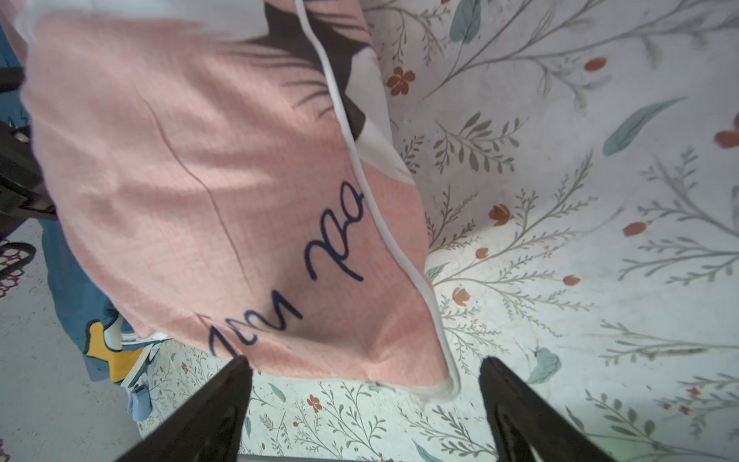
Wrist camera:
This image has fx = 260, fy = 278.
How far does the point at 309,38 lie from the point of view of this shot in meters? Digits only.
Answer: 0.109
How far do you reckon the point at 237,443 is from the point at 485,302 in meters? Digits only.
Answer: 0.148
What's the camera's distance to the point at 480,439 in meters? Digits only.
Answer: 0.184
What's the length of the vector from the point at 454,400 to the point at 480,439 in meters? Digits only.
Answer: 0.029
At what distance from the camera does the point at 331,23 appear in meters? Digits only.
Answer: 0.121
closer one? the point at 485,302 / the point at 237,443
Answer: point at 237,443
